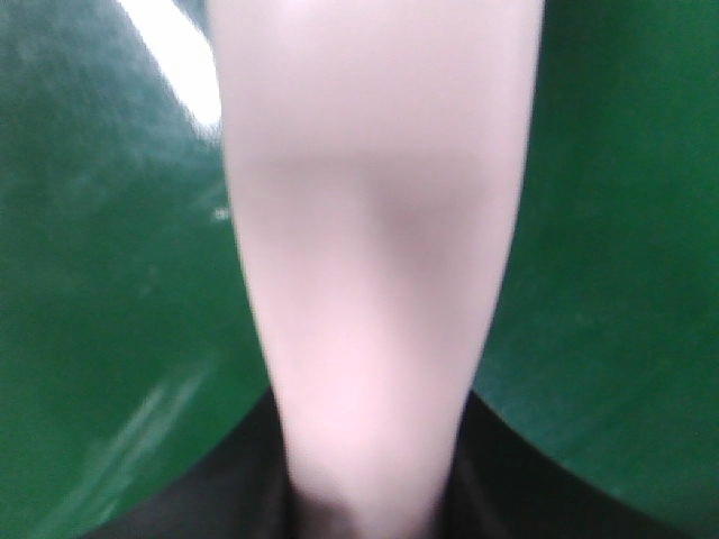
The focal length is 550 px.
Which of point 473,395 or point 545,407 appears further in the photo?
point 545,407

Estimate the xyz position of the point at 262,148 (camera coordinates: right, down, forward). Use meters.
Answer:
(-0.013, -0.014, 0.076)

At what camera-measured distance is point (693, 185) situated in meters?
0.17

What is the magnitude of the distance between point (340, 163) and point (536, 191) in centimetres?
11.1

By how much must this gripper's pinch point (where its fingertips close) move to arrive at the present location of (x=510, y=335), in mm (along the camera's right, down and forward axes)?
(49, -2, 63)

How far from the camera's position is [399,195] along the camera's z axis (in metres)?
0.07

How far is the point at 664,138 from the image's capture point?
0.16 m

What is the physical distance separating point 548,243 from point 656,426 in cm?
7.9

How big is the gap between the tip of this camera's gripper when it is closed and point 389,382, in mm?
37

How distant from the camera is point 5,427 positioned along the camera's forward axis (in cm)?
19.0

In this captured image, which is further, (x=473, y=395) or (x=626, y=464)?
(x=626, y=464)

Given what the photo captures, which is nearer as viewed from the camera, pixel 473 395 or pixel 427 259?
pixel 427 259

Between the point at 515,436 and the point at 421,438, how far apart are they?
1.7 centimetres

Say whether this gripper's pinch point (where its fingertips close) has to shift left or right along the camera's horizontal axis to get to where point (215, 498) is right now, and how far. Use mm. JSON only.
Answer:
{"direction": "left", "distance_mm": 17}

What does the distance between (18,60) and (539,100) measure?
5.82 inches

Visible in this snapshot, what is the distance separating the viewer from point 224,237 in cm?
17.2

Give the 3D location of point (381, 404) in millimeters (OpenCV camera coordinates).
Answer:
(3, 26, 91)

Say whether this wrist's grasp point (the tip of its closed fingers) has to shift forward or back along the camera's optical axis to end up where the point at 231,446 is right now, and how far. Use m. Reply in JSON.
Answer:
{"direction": "back", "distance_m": 0.035}

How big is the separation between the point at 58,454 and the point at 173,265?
8.2 cm

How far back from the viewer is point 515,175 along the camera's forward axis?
0.286ft

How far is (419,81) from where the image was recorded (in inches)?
2.78

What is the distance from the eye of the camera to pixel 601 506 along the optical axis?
0.07 m

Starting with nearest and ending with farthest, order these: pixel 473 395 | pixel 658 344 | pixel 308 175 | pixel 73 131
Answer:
pixel 308 175
pixel 473 395
pixel 73 131
pixel 658 344

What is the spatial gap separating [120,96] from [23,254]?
2.33 inches

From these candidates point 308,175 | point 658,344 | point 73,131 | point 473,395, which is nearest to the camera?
point 308,175

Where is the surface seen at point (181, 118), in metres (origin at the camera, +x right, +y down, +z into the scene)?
(-0.052, -0.038, 0.161)

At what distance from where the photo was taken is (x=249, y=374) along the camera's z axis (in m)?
0.19
